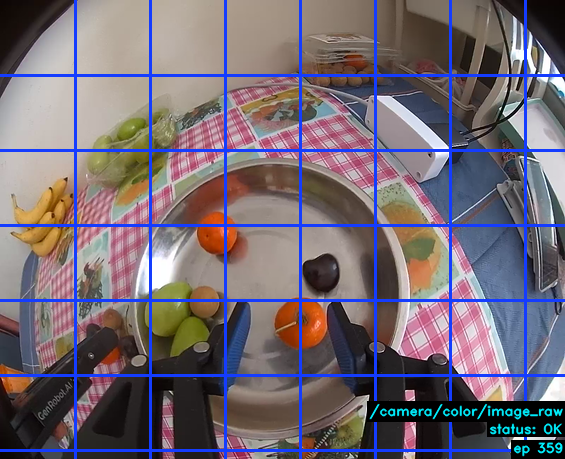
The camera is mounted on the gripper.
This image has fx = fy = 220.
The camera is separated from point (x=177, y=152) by 277 mm.
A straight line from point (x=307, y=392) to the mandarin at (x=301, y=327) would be 59 mm long.
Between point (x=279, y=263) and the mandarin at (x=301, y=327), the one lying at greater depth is point (x=279, y=263).
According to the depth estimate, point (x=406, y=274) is 135 mm from the camera.
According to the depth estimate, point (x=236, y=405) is 138 mm from the camera.
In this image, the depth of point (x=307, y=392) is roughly 140 mm.
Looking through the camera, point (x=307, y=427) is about 107 mm away.
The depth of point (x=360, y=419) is 126 mm.
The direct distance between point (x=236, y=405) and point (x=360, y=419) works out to 100 mm.
